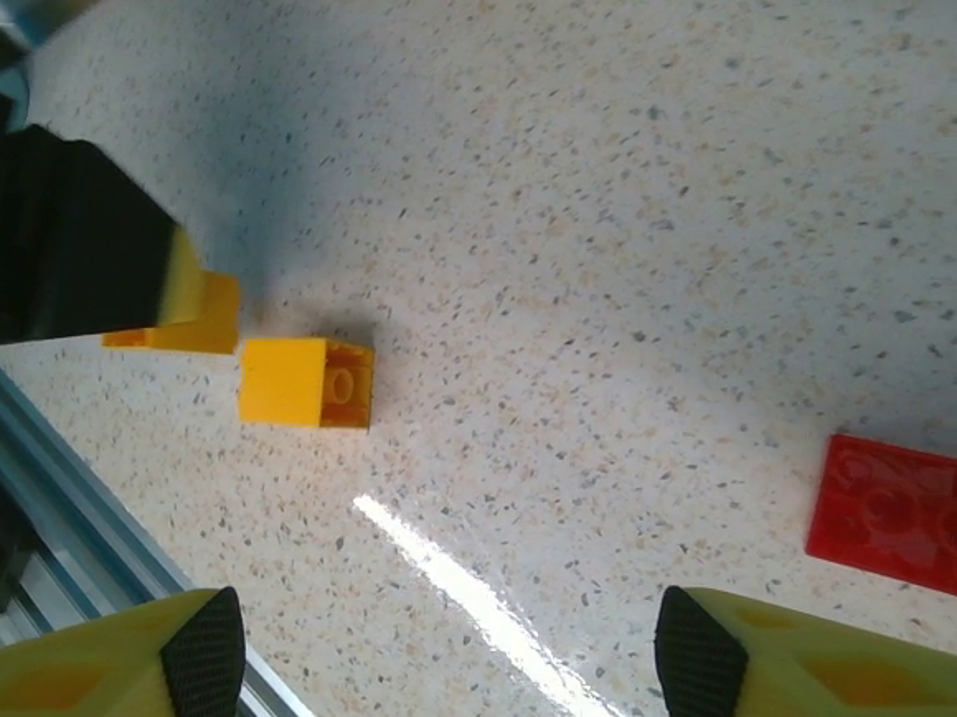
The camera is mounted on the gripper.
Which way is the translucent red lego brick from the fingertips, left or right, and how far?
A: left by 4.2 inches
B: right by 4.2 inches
B
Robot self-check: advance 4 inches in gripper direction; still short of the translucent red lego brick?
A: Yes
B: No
B
